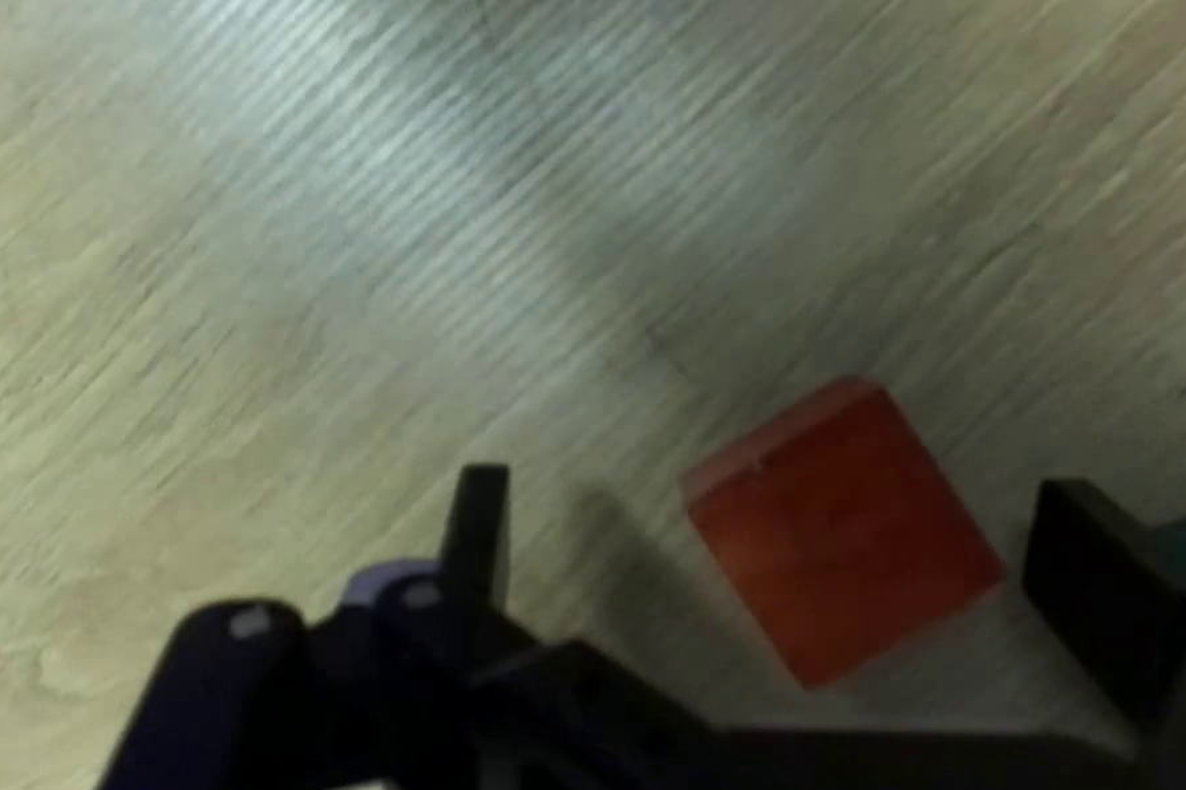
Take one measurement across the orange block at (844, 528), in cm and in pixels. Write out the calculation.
True size: about 3.9 cm
Edge pixels: (739, 597), (939, 467)
Size in the image = sqrt((939 - 739)^2 + (597 - 467)^2) = 239 px
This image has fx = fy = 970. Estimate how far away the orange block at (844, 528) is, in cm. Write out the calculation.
Depth = focal length * true size / size in the image = 970 * 3.9 / 239 = 15.8 cm
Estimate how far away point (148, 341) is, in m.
0.210
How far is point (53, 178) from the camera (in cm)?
21.0
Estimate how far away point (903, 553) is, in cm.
15.8
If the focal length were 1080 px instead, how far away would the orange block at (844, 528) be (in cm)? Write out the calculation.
Depth = focal length * true size / size in the image = 1080 * 3.9 / 239 = 17.6 cm
